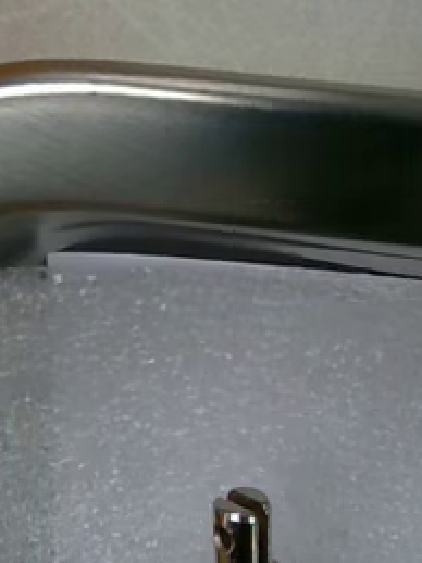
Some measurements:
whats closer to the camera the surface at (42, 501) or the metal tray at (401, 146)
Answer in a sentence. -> That would be the metal tray at (401, 146).
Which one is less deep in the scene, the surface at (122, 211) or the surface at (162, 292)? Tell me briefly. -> The surface at (122, 211).
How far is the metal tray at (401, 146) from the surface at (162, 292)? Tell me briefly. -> Around 4.3 cm.
